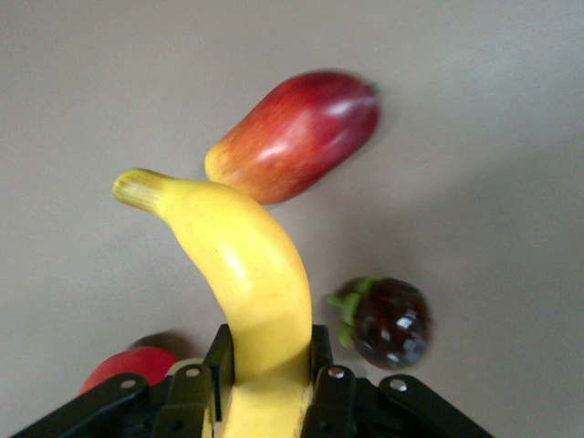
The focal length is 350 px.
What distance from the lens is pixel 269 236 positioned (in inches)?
5.54

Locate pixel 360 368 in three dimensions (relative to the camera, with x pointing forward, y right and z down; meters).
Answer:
(0.285, 0.053, 0.118)

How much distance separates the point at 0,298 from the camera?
0.30 meters

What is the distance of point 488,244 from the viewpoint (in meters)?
0.27

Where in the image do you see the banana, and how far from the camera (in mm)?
(242, 274), 135 mm

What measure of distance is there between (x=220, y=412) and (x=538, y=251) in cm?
25.5

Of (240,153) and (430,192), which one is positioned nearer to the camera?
(240,153)

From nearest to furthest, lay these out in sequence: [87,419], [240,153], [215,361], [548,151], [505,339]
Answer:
[87,419], [215,361], [240,153], [548,151], [505,339]

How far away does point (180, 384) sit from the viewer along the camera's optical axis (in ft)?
0.36

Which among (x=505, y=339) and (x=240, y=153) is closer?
(x=240, y=153)

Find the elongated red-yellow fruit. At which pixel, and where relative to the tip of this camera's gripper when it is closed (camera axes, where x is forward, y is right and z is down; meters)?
(297, 134), offset (0.043, 0.012, -0.114)

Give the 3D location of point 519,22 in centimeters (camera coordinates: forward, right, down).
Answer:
(24.3, 15.6, -13.9)

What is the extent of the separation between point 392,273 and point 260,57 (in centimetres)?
19.0

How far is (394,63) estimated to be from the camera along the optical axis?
25.2cm

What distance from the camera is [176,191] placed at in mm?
145

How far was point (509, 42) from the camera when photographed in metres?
0.24

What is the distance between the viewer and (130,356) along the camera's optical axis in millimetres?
258

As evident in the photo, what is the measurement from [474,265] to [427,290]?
0.04m

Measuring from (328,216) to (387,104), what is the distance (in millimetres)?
92
